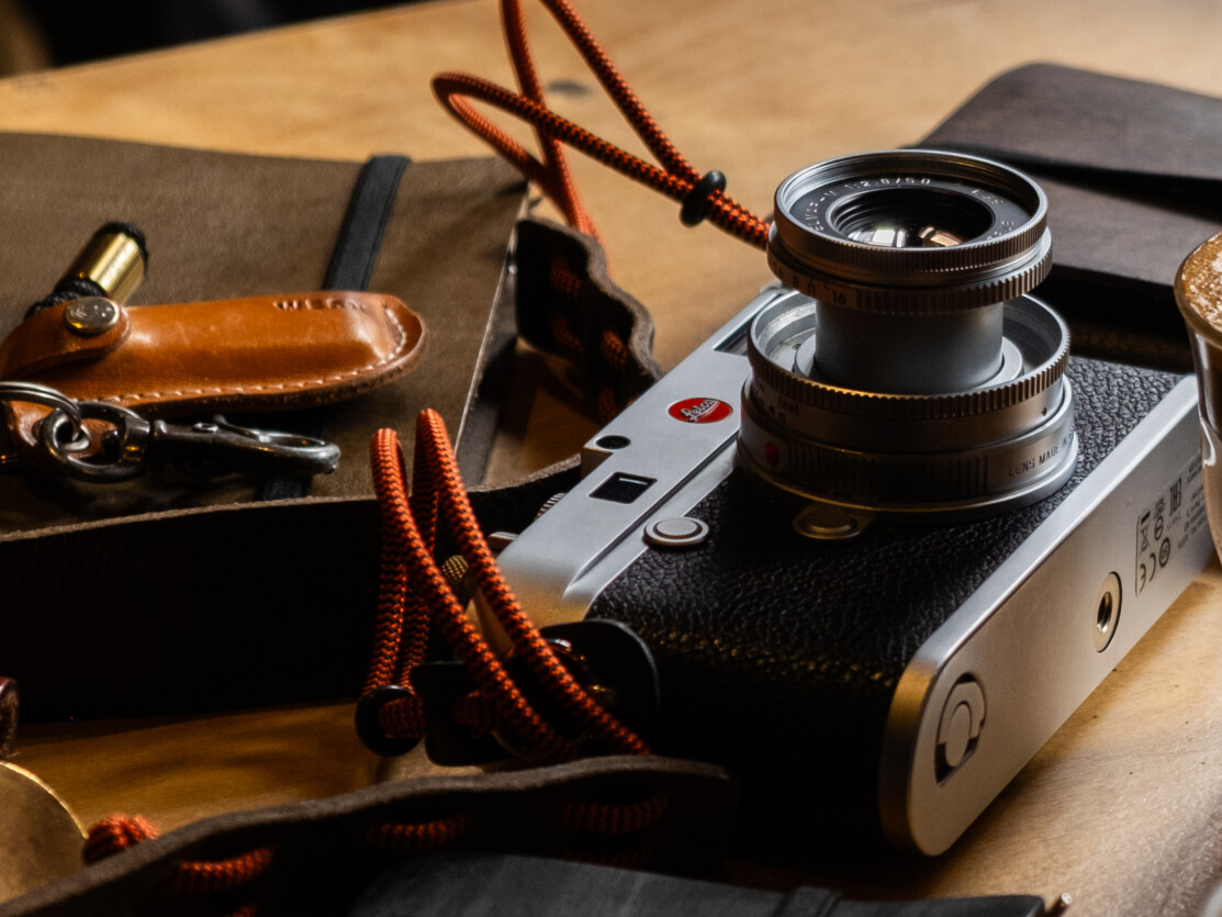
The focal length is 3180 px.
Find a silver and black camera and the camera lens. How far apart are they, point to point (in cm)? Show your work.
Silver and black camera: at (884, 507), depth ≈ 46.6 cm
Camera lens: at (909, 338), depth ≈ 46.1 cm
Gap across the image ≈ 2.4 cm
Depth gap = 46.6 - 46.1 = 0.5 cm
Distance = √(gap across the image² + depth gap²) = √(2.4² + 0.5²) = 2.5 cm
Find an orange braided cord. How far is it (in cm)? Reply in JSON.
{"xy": [494, 591], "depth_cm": 44.9}
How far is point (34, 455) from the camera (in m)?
0.491
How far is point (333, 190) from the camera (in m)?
0.613
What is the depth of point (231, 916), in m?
0.429
